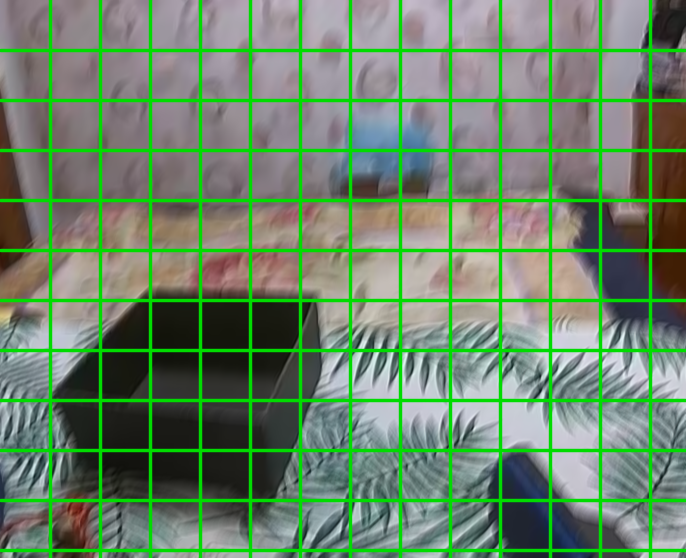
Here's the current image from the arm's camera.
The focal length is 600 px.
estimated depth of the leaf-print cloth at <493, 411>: 0.358 m
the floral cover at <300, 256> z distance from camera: 1.341 m
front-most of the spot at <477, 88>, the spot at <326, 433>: the spot at <326, 433>
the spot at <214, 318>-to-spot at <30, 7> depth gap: 1.579 m
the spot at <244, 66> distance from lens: 2.092 m
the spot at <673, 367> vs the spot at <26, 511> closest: the spot at <26, 511>
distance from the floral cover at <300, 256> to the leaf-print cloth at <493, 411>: 1.009 m
